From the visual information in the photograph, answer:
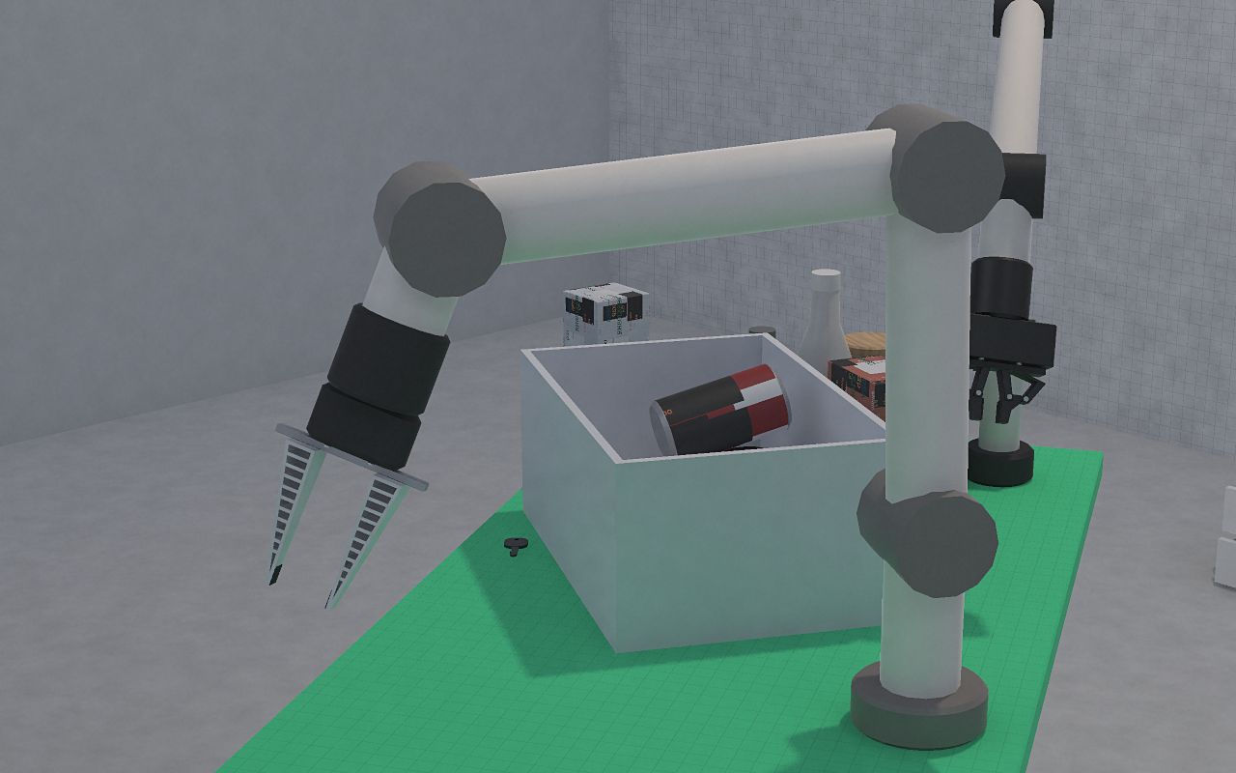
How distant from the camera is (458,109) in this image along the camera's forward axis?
5207 mm

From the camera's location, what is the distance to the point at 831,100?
5.01 metres

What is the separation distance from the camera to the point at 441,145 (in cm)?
519.3

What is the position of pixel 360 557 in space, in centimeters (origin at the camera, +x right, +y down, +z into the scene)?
(-18.3, 12.1, 148.3)

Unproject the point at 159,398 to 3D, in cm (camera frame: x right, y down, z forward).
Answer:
(-104.4, 2.8, 476.3)

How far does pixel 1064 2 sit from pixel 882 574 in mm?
2926

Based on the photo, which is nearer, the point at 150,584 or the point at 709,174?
the point at 709,174

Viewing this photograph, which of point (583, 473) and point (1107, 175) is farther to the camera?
point (1107, 175)

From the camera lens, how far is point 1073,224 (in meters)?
4.58

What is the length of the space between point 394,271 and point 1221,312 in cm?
322.8

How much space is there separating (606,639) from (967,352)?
44.8 cm

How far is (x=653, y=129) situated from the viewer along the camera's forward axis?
546.4cm

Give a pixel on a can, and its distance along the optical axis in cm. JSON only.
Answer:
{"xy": [721, 413], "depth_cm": 194.8}

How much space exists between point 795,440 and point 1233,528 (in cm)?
184.8

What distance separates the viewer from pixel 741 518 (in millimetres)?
1779

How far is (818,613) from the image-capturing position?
71.75 inches

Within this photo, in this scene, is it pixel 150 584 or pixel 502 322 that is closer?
pixel 150 584

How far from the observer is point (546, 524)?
202.9cm
